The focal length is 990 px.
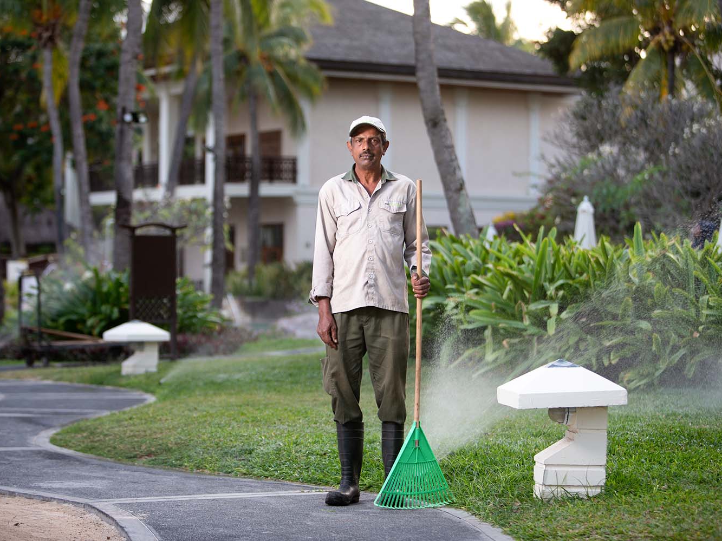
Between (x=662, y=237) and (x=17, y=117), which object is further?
(x=17, y=117)

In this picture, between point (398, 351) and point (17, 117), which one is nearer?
point (398, 351)

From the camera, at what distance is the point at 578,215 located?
46.0 ft

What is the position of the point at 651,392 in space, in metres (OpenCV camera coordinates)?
(2.41, 1.01, 8.21)

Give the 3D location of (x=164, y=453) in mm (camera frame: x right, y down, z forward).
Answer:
(-1352, 1264, 6859)

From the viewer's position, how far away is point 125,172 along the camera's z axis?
17.8 metres

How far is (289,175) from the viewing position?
2994 cm

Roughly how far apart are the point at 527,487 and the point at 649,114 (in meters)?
15.4

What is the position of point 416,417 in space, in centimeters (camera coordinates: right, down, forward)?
(28, 73, 494)

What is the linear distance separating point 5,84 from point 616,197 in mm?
24230

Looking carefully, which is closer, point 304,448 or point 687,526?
point 687,526

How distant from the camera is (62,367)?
14467 millimetres

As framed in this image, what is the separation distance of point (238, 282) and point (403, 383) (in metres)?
22.3

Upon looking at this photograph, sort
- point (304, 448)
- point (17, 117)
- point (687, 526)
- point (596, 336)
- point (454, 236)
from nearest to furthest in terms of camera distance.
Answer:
point (687, 526) < point (304, 448) < point (596, 336) < point (454, 236) < point (17, 117)

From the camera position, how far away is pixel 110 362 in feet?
49.2

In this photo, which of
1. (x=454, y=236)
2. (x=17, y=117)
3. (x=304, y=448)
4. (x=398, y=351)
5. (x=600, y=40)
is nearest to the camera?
(x=398, y=351)

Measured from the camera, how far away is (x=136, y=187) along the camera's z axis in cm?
3488

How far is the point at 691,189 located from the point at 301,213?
15.2 metres

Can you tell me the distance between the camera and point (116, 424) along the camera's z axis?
26.6 feet

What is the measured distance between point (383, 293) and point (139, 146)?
34.7 metres

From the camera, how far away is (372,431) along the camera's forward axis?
714cm

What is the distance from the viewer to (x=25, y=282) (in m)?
23.8

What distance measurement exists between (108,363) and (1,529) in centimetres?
1060
